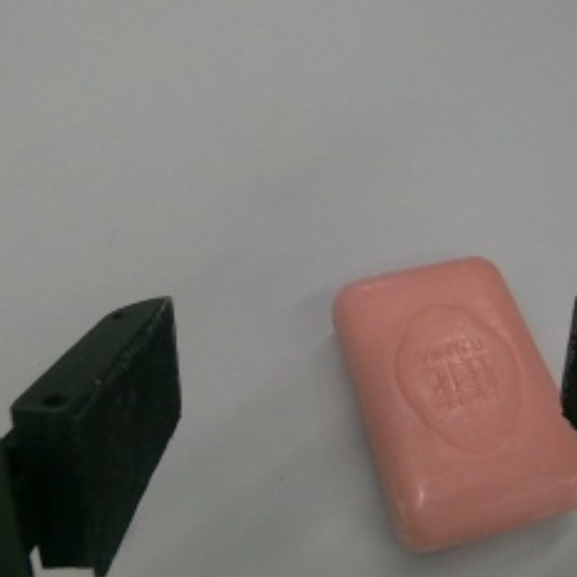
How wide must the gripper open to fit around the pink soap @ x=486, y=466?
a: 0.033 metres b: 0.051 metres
b
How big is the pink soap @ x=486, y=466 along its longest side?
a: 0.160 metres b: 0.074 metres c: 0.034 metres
b
